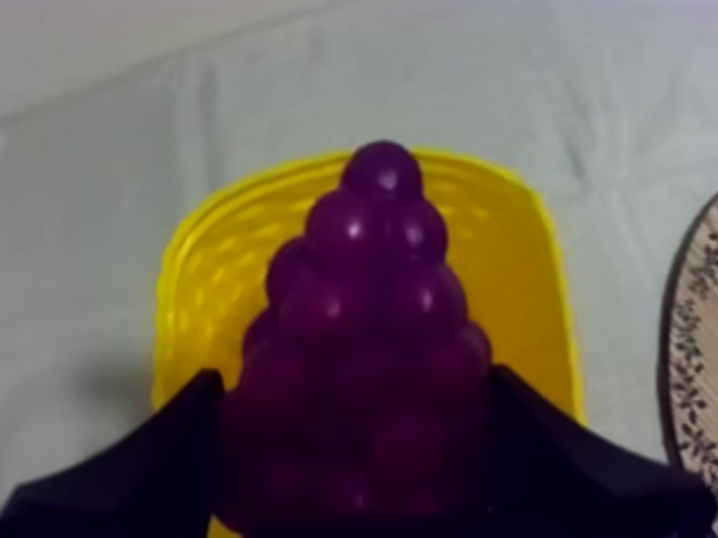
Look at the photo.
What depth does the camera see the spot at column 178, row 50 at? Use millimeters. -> I'd estimate 454 millimeters.
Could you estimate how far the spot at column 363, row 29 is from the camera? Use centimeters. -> That's 43.6 centimeters.
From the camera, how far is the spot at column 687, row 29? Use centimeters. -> I'd estimate 39.6 centimeters.
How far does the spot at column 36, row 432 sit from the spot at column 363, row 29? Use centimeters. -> About 42.2 centimeters, straight-line.
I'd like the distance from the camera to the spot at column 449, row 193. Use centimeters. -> 29.0 centimeters.
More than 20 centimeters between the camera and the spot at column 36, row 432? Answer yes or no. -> Yes.
